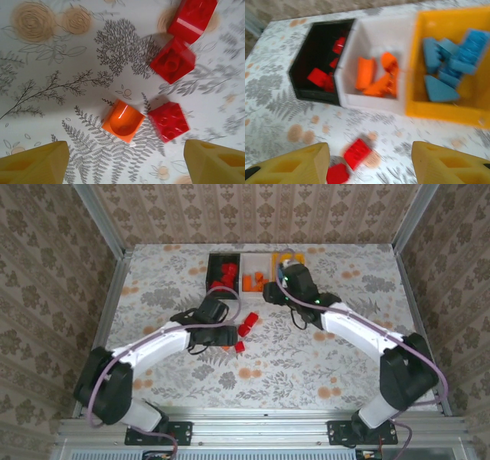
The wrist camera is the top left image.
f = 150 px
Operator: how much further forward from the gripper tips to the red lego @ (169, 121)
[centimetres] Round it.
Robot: about 5 centimetres
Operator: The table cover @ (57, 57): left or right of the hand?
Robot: left
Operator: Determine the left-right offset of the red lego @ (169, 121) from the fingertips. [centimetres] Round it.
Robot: 4 centimetres right
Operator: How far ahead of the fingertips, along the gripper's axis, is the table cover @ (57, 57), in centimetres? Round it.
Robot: about 8 centimetres
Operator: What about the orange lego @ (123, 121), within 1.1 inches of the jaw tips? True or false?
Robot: false
